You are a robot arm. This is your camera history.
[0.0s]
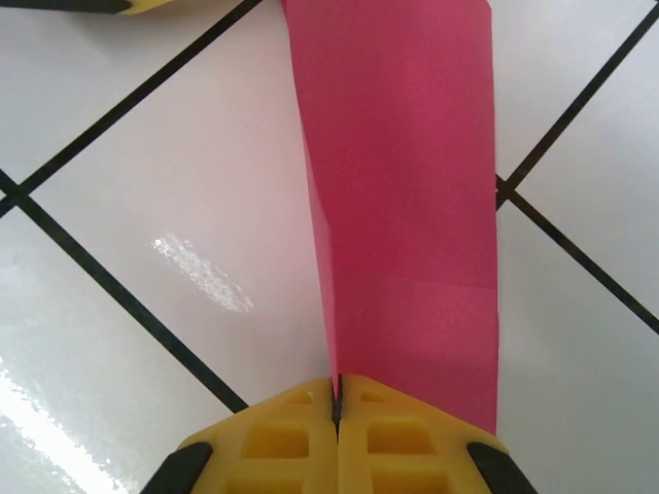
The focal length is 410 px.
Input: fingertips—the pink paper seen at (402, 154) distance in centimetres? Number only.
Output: 7.2
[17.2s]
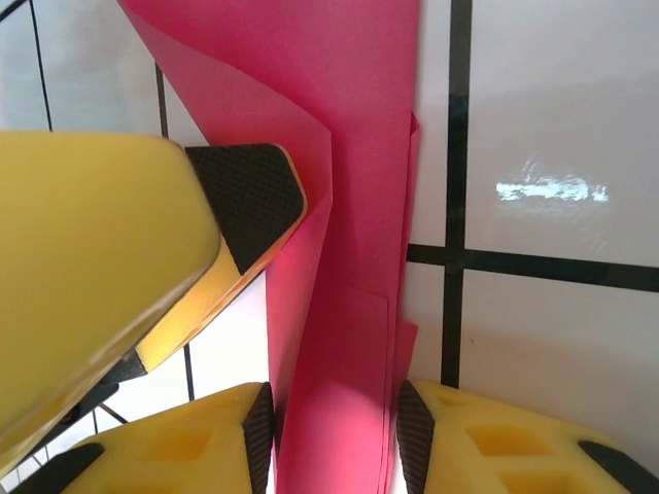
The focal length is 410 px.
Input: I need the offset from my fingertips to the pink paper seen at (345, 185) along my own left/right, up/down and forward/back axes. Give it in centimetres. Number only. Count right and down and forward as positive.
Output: (+0.1, -4.5, +1.8)
